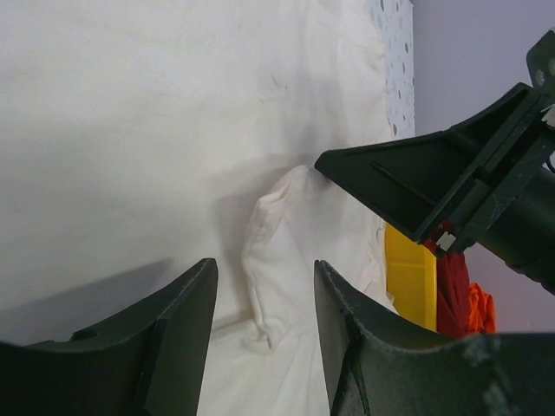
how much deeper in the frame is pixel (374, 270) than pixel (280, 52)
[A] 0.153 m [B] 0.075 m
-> A
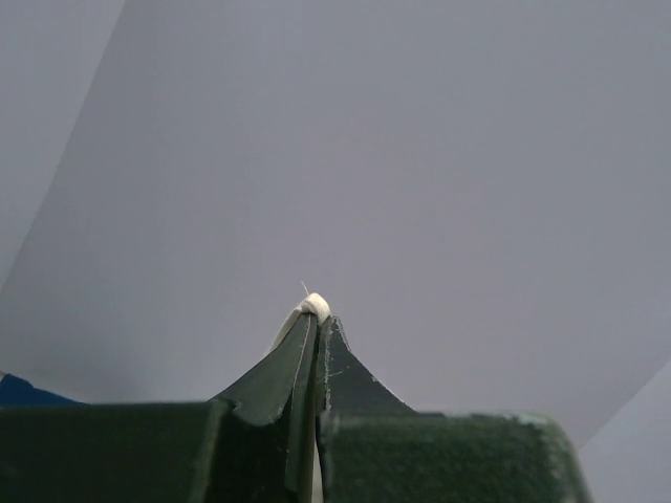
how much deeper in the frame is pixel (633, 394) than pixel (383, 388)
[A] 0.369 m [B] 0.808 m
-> B
